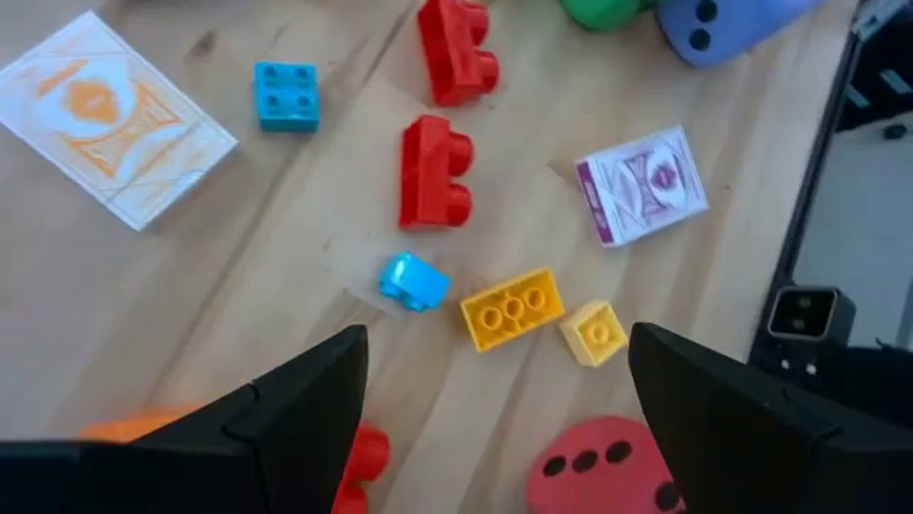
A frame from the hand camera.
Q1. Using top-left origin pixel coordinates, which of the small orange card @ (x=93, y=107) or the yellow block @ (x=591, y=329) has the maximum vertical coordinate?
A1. The yellow block

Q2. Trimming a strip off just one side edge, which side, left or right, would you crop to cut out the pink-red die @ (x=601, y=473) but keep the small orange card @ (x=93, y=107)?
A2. Right

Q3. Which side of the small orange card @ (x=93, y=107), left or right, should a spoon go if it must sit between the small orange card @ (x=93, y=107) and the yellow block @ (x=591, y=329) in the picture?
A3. Right

